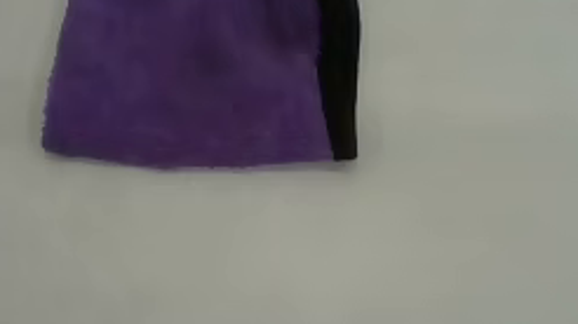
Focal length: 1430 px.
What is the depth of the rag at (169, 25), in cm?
56.1
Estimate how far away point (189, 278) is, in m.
0.515
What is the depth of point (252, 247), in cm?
52.2
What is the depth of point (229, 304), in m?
0.510
